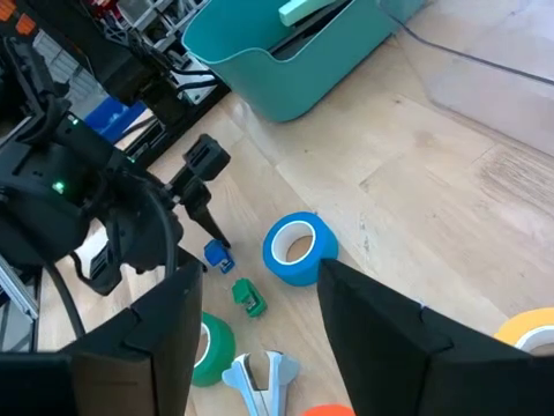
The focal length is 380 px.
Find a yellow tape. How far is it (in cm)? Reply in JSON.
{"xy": [551, 329], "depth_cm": 19.5}
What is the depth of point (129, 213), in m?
0.297
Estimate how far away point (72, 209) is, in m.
0.241
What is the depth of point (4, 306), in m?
0.679
